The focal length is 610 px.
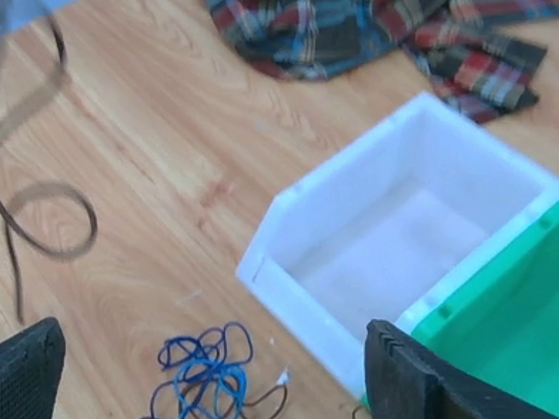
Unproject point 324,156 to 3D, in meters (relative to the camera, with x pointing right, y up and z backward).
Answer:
(0.036, 0.044, -0.521)

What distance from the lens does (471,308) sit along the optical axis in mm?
356

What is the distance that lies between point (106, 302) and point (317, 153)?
21.3 centimetres

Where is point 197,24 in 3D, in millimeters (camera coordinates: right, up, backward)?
(-84, 187, -633)

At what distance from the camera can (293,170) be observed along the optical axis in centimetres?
51.4

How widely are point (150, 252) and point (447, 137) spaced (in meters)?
0.234

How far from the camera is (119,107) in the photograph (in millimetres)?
567

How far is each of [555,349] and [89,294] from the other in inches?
12.94

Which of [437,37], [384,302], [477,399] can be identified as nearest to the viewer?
[477,399]

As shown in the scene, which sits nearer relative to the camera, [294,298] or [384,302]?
[294,298]

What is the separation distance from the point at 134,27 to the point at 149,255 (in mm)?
283

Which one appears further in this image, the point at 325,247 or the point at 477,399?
the point at 325,247

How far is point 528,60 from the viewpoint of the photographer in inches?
22.15

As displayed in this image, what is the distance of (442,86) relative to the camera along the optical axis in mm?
555

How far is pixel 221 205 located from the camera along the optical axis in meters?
0.495

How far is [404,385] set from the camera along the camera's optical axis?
11.4cm

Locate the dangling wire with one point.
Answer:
(7, 213)

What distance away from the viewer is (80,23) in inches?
25.42
